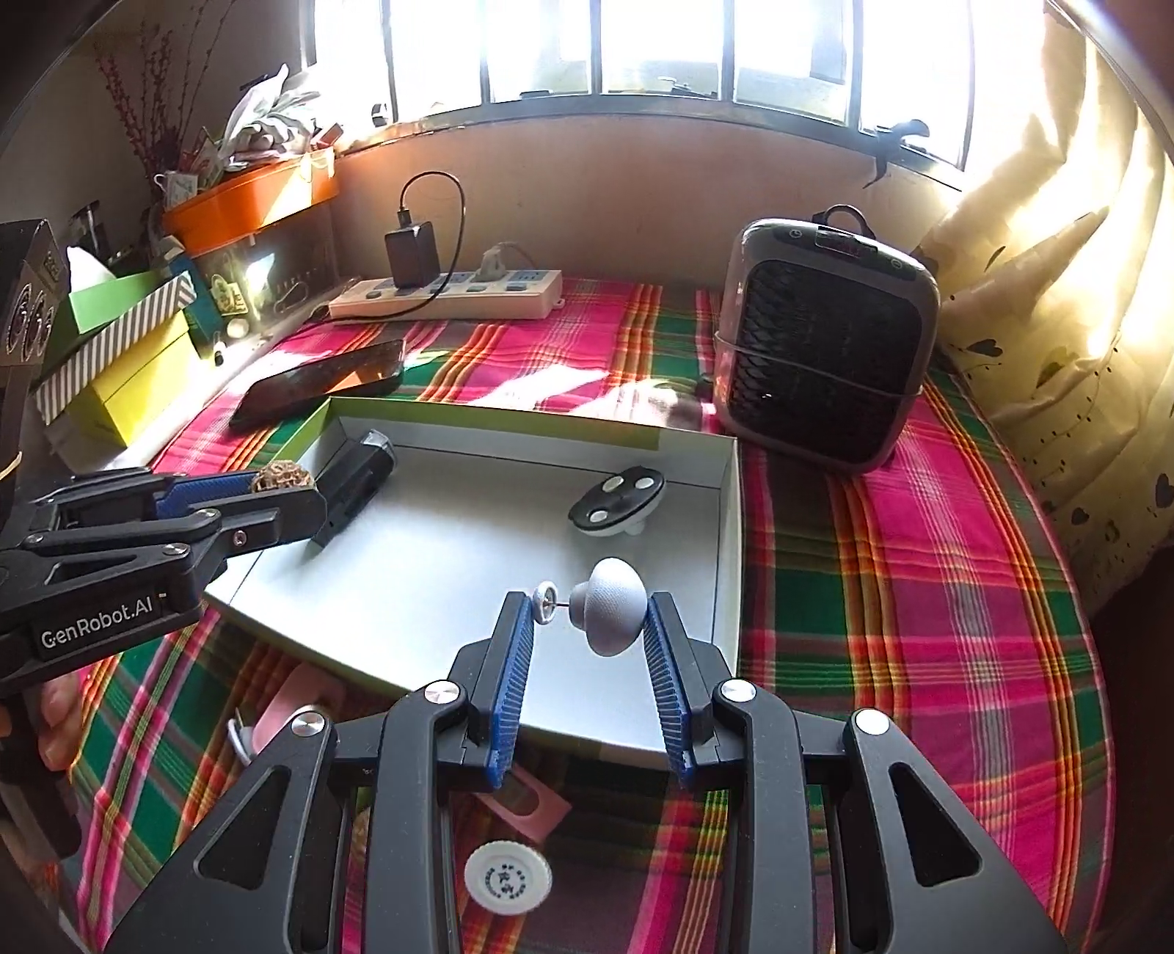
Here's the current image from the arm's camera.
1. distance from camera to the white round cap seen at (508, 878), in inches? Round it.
About 4 in.
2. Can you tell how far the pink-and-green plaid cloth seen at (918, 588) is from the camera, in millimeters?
The depth is 182 mm.
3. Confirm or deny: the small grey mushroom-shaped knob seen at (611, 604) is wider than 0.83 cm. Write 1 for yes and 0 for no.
1
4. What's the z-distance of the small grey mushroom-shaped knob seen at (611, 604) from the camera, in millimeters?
Looks like 110 mm.
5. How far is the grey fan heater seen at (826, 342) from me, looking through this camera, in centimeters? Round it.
Maybe 19 cm.
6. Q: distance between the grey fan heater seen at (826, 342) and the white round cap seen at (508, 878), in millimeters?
Somewhere around 254 mm.
